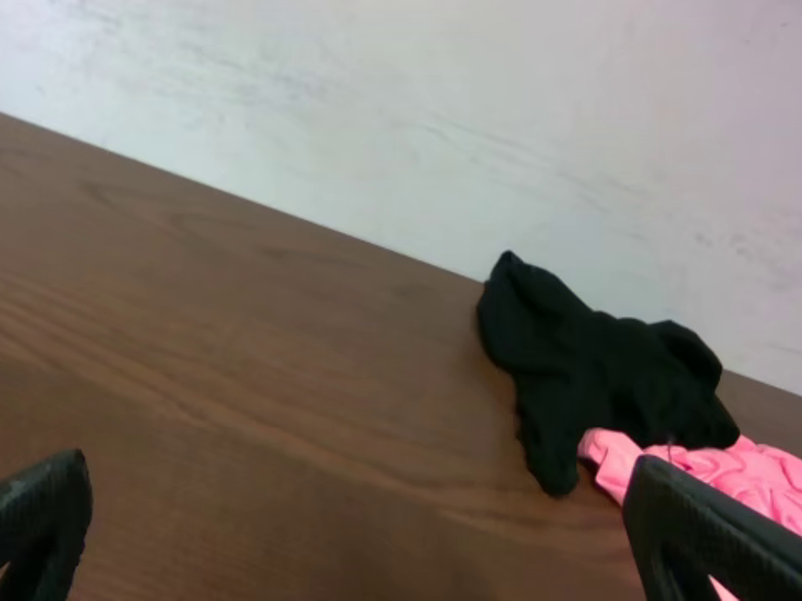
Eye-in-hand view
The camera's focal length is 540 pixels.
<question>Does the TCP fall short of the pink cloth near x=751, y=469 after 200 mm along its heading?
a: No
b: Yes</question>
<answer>b</answer>
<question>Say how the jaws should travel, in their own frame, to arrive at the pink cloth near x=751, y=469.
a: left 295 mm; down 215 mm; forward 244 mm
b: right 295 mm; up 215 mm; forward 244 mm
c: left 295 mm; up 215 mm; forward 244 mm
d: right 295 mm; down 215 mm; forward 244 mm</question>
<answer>d</answer>
